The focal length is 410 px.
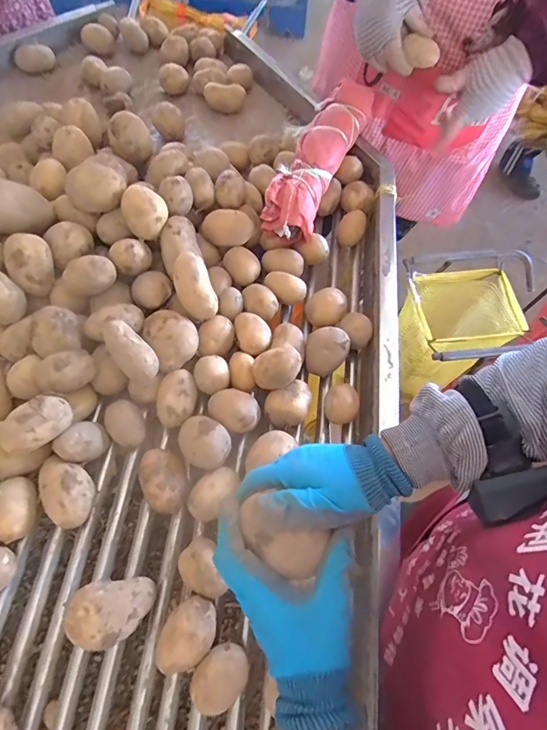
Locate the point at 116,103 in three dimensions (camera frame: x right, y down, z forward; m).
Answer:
(-0.314, -0.521, 0.827)

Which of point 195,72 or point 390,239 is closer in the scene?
point 390,239

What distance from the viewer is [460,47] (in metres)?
0.735

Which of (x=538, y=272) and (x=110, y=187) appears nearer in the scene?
(x=110, y=187)

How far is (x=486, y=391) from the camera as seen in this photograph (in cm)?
32.7

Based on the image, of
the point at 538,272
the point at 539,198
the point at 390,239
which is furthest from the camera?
the point at 539,198

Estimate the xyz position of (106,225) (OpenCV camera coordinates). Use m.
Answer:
(-0.238, -0.198, 0.591)

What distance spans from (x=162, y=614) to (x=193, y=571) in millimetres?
76

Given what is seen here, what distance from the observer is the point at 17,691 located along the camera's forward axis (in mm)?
436

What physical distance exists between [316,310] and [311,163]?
0.242 meters

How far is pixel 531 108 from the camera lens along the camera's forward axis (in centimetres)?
134.5

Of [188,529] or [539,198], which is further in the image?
[539,198]

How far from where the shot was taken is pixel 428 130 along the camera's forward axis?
2.858 feet

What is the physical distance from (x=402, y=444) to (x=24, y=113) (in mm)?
820

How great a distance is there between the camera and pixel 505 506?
30.8 cm

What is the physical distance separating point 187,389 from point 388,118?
74.9 cm

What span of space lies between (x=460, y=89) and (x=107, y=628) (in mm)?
943

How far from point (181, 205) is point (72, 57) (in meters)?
0.634

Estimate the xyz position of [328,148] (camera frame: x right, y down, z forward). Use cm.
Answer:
(8.8, -34.7, 66.5)

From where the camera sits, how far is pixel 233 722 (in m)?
0.434

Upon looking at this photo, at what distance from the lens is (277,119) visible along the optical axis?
0.889m

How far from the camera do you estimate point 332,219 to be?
76.4cm

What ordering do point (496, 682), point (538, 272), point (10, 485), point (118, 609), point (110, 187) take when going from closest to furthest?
1. point (496, 682)
2. point (118, 609)
3. point (10, 485)
4. point (110, 187)
5. point (538, 272)
